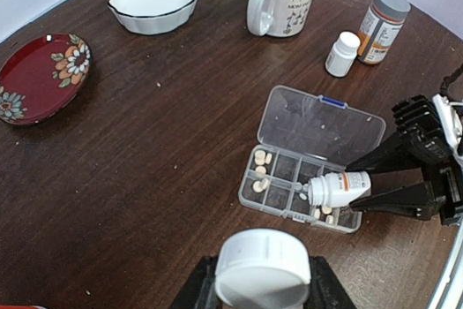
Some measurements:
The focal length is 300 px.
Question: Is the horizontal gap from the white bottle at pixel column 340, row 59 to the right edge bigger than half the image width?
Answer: no

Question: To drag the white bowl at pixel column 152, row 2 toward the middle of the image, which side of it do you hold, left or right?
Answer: right

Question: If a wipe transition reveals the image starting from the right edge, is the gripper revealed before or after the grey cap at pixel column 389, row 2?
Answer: after

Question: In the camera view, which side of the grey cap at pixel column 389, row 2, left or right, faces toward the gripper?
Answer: left

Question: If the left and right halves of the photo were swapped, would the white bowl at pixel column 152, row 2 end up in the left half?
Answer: no

